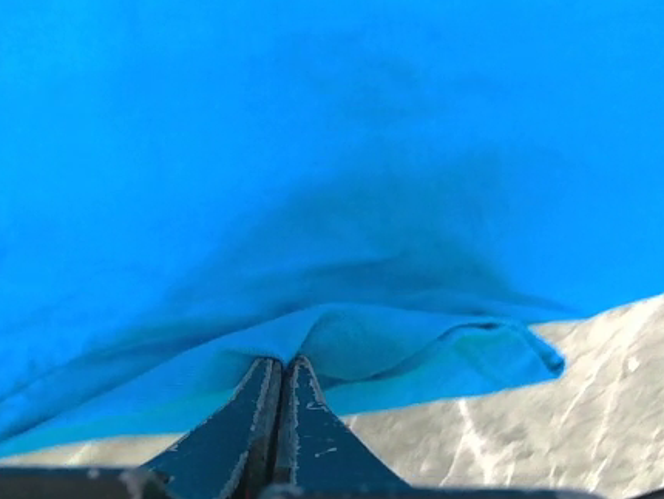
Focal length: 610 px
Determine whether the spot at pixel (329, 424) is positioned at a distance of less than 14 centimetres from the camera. Yes
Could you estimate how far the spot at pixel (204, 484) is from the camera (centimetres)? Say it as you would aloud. Seven centimetres
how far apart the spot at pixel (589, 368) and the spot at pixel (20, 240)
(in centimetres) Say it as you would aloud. Twenty-five centimetres
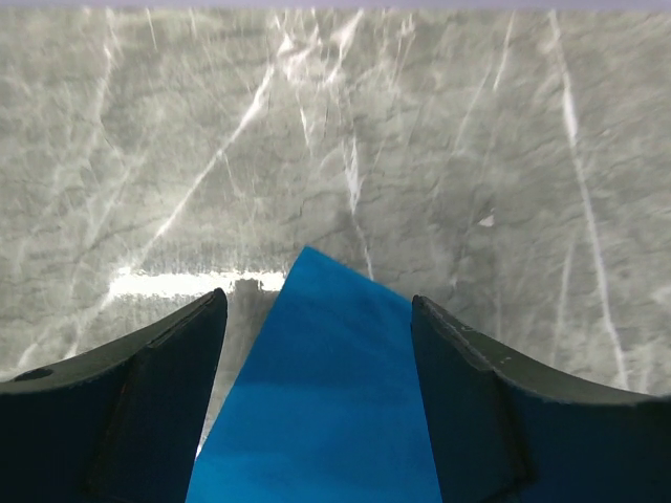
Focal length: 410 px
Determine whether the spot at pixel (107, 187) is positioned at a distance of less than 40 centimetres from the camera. Yes
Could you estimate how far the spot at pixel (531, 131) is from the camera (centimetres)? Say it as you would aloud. Eighteen centimetres
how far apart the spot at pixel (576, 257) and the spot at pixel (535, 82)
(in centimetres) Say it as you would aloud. Eight centimetres
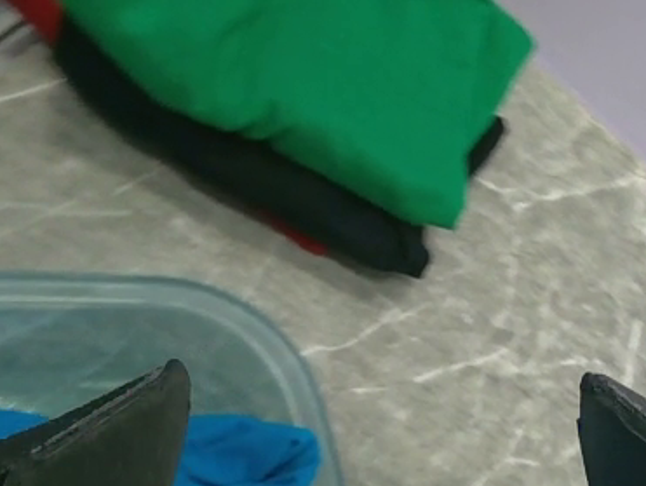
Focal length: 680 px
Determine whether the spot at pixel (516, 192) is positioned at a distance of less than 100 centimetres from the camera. Yes
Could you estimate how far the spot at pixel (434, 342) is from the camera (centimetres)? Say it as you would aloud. Forty-six centimetres
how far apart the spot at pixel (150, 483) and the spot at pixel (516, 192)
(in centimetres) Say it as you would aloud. Forty-six centimetres
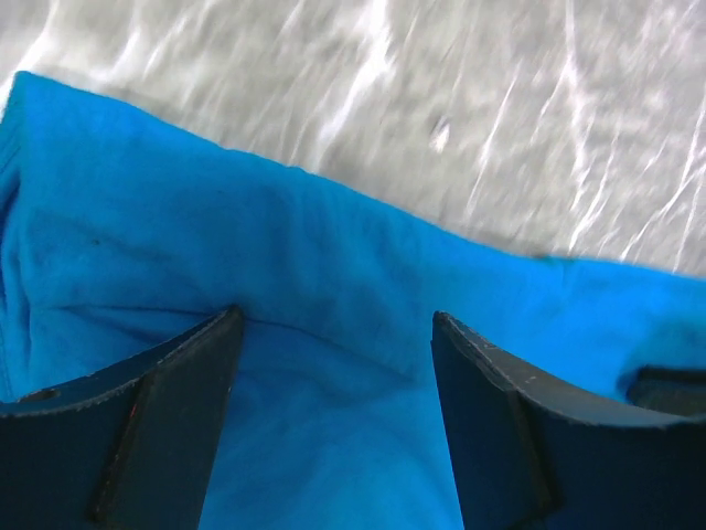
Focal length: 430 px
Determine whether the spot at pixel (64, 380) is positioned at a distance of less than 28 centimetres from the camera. Yes
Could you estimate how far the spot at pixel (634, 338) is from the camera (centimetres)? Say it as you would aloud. Twenty-six centimetres
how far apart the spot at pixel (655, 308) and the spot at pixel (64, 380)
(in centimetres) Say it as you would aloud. Thirty-one centimetres
